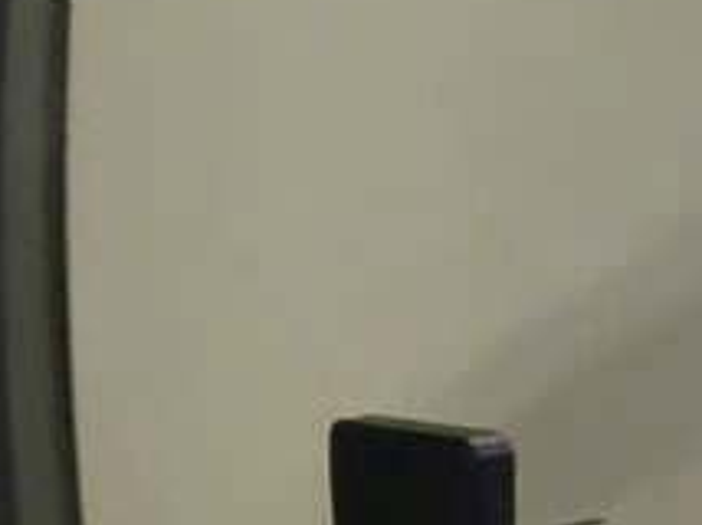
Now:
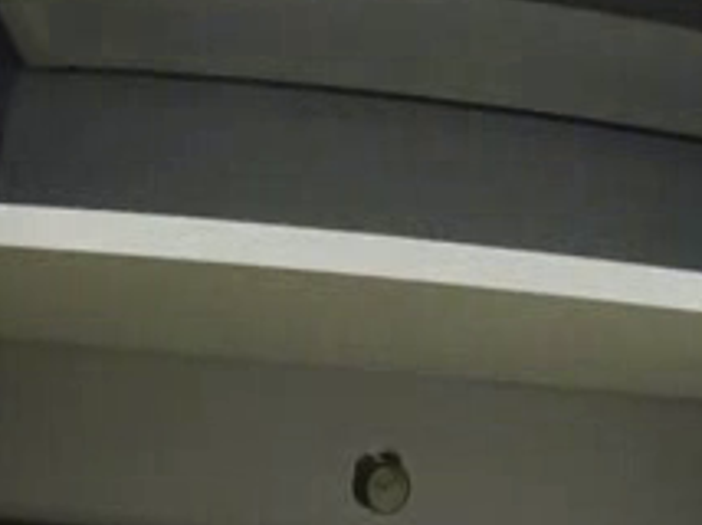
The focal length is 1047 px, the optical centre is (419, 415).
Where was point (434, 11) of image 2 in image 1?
out of view
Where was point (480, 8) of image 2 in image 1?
out of view
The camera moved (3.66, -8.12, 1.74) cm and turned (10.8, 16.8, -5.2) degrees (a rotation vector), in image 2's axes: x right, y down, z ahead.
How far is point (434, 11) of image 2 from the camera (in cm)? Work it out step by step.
In image 1: out of view, so can't triangulate
Depth ≈ 44.0 cm
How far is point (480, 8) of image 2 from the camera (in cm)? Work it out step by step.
In image 1: out of view, so can't triangulate
Depth ≈ 43.1 cm
